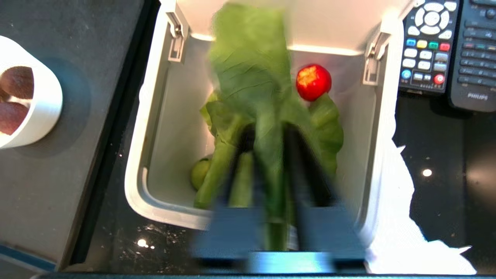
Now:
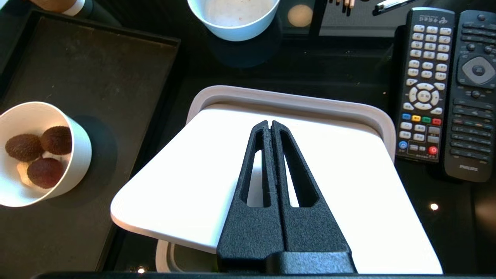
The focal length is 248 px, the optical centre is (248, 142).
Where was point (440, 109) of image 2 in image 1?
[449, 32]
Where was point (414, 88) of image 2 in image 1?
[422, 10]
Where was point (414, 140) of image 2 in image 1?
[418, 69]
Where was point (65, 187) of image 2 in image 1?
[34, 134]
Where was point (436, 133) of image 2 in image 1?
[443, 60]
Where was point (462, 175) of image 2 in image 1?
[470, 105]
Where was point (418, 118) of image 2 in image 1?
[424, 44]
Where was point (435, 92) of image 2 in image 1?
[445, 13]
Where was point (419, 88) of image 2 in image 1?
[426, 10]
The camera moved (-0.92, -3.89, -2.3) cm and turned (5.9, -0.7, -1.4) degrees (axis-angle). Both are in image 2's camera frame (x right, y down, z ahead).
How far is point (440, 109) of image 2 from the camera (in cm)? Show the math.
In image 1: (449, 32)
Lens distortion: too large to triangulate
Depth by eye ~ 25.4 cm
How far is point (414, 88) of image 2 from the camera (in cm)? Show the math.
In image 1: (422, 10)
Lens distortion: small
With the camera's turn undone = (422, 10) rotated by (-5.9, 0.7, 1.4) degrees = (421, 44)
Disparity in y = 44 - 88 = -44 px
Pixels from centre = 44 - 142 = -98 px
Depth = (focal length * move down - pixels from centre * move ahead) / disparity = (248 * (-3.89) - (-98) * (-2.3)) / (-44) = (-964.72 - 225.4) / (-44) = -1190.12 / (-44) = 27.0 cm
